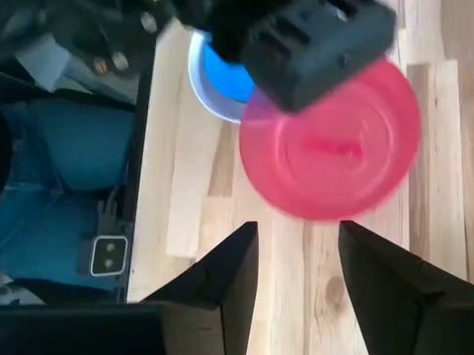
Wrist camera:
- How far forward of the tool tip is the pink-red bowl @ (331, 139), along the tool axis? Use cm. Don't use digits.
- Fourteen centimetres
